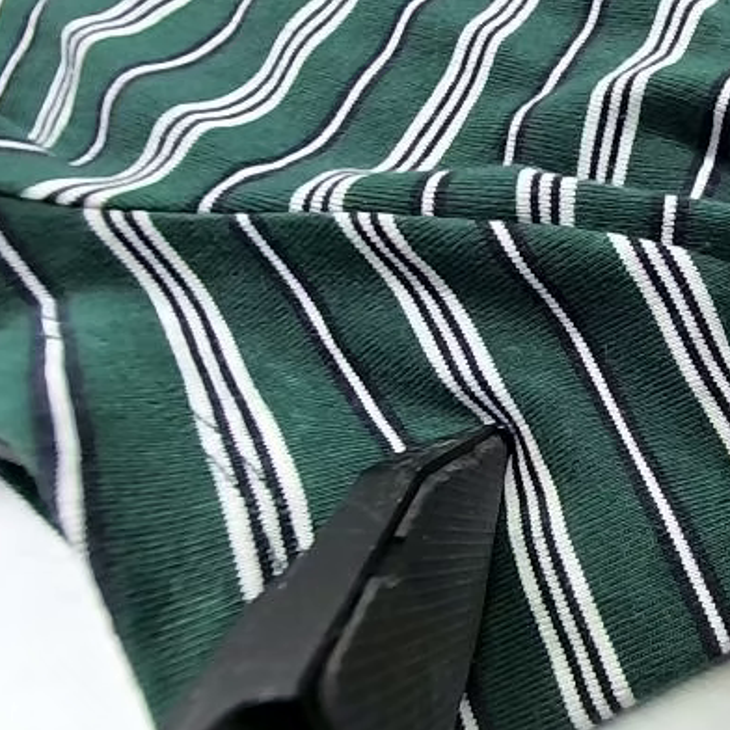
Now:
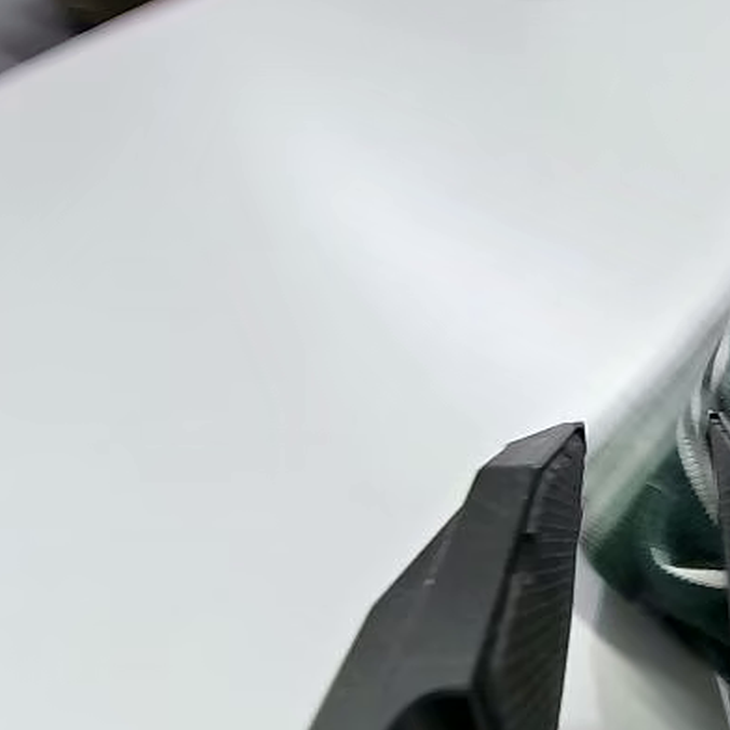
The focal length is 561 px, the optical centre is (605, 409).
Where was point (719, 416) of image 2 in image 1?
on the gripper
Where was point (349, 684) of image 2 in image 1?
on the gripper
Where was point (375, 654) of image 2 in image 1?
on the gripper
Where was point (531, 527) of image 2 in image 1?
on the gripper
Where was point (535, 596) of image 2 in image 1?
on the gripper
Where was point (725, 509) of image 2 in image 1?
on the gripper
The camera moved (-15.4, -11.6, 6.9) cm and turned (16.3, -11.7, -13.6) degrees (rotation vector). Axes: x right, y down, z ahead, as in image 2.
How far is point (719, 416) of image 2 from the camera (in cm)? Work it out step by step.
Same point in image 1: it moves with the camera, so can't triangulate
Estimated depth ≈ 9.0 cm
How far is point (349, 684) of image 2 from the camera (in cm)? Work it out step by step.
Same point in image 1: it moves with the camera, so can't triangulate
Estimated depth ≈ 5.6 cm
